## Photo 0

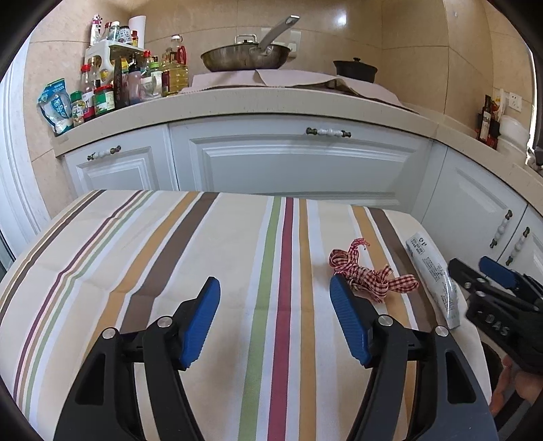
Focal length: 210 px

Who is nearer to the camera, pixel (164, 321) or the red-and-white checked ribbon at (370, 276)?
pixel (164, 321)
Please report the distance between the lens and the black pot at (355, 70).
574mm
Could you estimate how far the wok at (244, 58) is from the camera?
474mm
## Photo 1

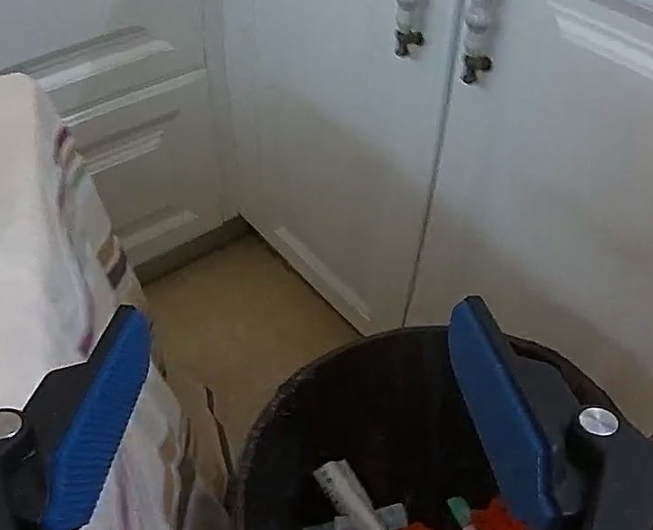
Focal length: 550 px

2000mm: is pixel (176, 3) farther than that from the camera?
no
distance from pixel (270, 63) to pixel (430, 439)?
505mm
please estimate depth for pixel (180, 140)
815mm
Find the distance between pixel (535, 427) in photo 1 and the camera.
81mm
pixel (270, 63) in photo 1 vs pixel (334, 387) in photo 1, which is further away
pixel (270, 63) in photo 1
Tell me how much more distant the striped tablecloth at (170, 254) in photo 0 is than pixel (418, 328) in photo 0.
75mm
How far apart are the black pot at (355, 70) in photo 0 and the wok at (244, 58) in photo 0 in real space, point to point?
415mm
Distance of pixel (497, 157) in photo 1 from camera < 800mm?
yes
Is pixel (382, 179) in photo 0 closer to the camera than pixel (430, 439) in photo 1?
no
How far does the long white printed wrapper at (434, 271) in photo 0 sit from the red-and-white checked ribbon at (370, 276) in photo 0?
91mm
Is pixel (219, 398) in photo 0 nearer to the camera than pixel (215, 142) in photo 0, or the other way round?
pixel (219, 398) in photo 0
